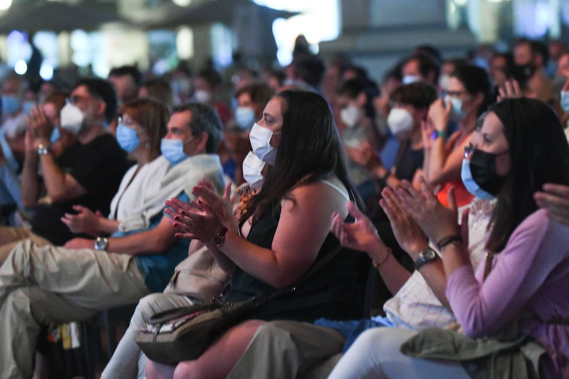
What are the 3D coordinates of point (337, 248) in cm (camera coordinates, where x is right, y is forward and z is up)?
(18, 683, -20)

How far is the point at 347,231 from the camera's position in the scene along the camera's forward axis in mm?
6186

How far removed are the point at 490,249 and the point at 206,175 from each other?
4.00m

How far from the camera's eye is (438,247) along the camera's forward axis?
18.9ft

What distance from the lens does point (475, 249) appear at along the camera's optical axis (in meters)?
6.26

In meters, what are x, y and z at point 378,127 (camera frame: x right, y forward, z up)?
(0.73, 15.78, 0.47)

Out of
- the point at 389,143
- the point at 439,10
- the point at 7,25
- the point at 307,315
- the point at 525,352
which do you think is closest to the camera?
the point at 525,352

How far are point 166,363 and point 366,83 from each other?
31.6ft

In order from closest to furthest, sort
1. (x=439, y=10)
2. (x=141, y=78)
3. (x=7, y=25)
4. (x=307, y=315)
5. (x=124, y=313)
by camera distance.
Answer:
(x=307, y=315)
(x=124, y=313)
(x=141, y=78)
(x=439, y=10)
(x=7, y=25)

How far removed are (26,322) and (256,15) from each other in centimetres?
2774

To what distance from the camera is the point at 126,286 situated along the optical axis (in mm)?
9365

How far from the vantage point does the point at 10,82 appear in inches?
743

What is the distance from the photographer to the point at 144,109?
10.3 m

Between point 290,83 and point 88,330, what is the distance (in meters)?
5.63

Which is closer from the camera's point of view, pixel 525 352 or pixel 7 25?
pixel 525 352

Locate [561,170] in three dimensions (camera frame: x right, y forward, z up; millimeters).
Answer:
(745, 5525, 51)

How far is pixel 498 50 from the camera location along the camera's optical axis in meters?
26.8

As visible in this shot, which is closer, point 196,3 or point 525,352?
point 525,352

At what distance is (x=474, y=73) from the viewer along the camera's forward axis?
36.0 ft

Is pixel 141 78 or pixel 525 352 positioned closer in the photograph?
pixel 525 352

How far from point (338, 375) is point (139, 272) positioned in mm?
3926

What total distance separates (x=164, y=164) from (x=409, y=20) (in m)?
15.1

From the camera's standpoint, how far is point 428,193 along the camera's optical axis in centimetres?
569
